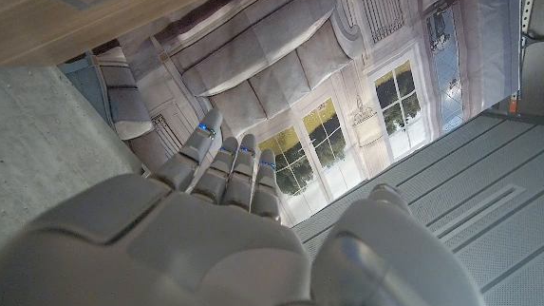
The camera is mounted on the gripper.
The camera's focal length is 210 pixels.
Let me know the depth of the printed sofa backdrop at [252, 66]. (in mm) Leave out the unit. 714
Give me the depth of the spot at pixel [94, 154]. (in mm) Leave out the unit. 567
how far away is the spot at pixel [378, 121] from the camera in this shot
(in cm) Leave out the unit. 91.0
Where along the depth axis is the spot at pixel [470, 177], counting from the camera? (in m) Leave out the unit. 1.597
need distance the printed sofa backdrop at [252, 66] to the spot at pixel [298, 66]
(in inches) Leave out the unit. 6.4
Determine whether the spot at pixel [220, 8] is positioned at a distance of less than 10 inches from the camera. No
